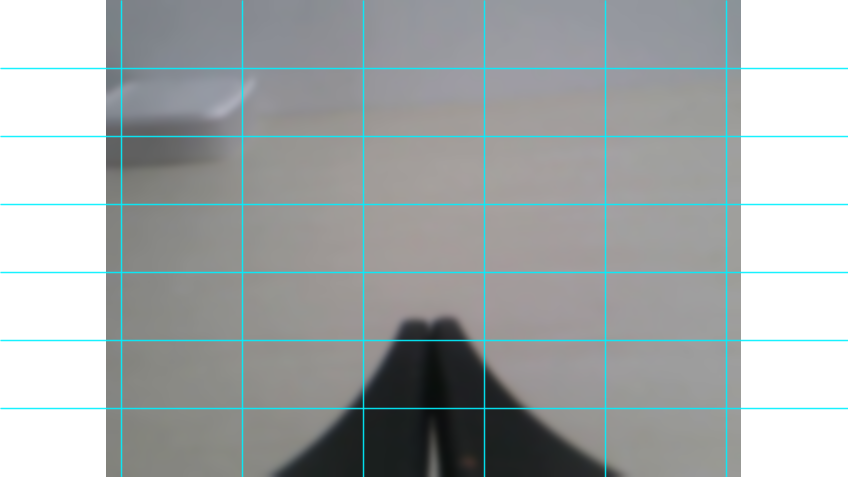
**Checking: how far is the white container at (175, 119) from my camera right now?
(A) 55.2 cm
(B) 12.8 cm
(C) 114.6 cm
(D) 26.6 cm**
(A)

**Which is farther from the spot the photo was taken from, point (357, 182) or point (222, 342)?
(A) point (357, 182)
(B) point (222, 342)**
(A)

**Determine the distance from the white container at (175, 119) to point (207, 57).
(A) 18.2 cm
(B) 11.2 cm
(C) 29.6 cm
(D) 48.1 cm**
(B)

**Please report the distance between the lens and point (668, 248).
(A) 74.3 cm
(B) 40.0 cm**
(B)

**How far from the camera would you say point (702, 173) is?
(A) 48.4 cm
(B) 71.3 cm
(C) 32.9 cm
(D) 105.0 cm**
(A)

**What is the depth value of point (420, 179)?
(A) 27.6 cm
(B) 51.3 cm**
(B)

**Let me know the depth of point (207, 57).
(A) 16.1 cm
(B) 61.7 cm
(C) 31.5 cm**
(B)

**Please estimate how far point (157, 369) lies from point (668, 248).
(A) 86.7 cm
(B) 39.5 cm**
(B)

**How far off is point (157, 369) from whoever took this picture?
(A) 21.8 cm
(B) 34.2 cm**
(B)

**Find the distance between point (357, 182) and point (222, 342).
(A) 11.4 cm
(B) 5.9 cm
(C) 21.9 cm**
(C)

